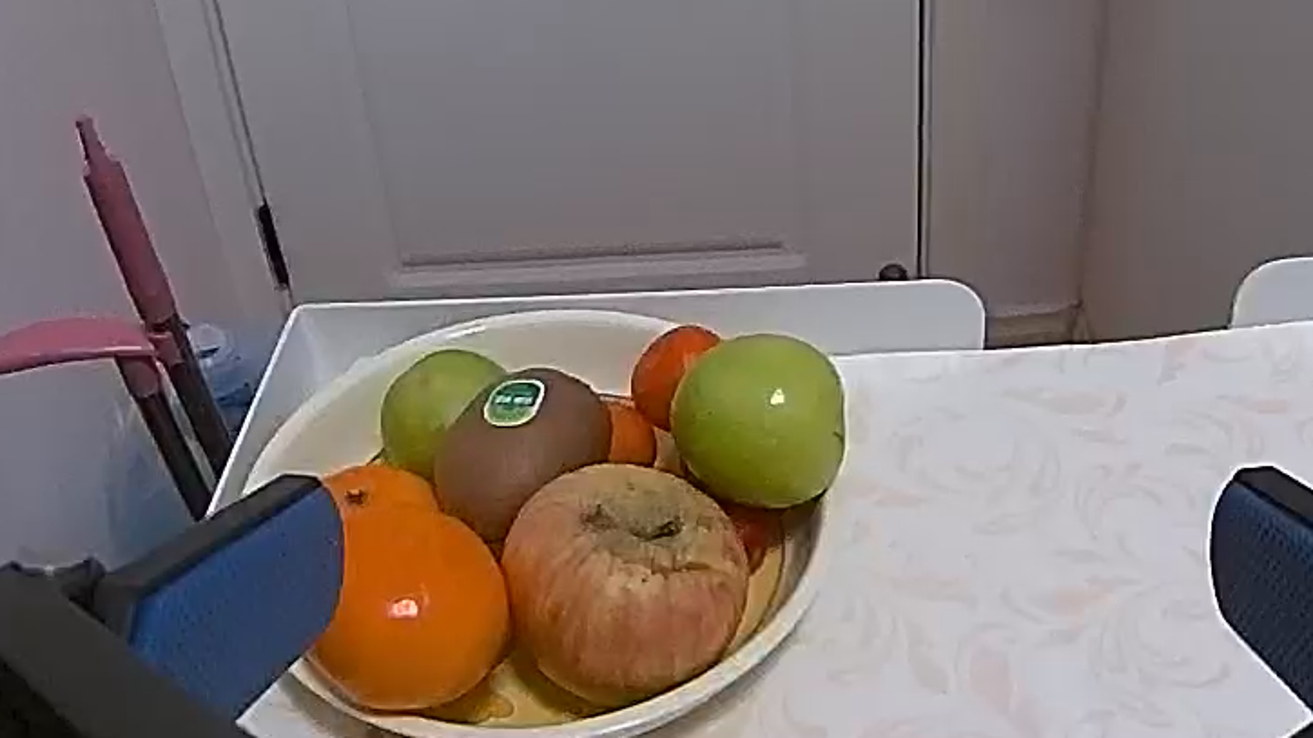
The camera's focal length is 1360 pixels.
In the photo, is the white bowl seen at (336, 430) further right or further left than the kiwi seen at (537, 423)? Return JSON.
Answer:
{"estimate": "left"}
Direction check: does moving the white bowl seen at (336, 430) to the green apple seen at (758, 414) mean going left or right in the image? Return JSON.
Answer:
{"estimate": "right"}
Does the green apple span more than 89mm in width? Return JSON.
Answer:
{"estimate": false}
